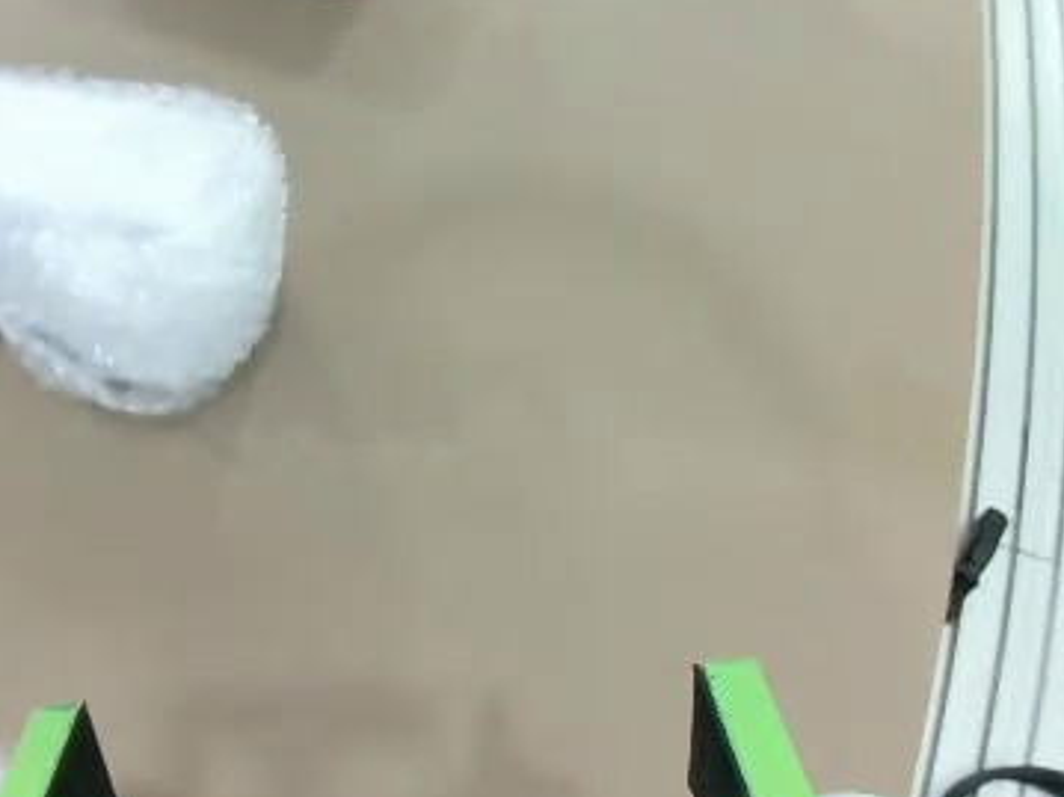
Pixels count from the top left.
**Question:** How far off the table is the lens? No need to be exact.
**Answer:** About 35 centimeters.

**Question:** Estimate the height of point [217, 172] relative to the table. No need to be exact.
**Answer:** About 8 centimeters.

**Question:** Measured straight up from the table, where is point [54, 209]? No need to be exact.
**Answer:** About 8 centimeters.

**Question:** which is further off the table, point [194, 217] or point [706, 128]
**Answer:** Point [194, 217].

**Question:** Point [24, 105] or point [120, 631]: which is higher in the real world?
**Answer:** Point [24, 105].

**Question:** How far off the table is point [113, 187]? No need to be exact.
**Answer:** About 8 centimeters.

